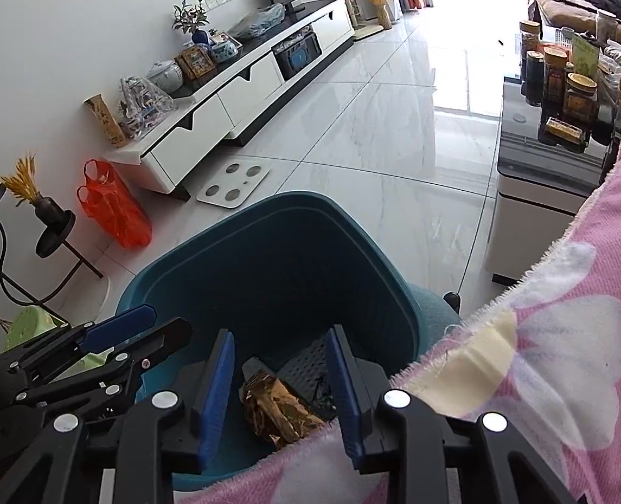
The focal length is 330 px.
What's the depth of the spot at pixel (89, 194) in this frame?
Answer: The camera is 118.5 cm from the spot at pixel (89, 194).
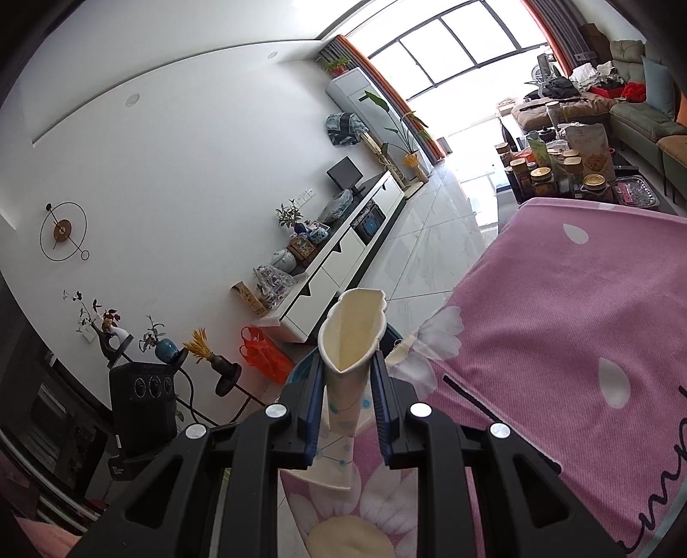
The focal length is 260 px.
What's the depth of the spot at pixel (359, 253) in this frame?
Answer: The camera is 204.8 cm from the spot at pixel (359, 253).
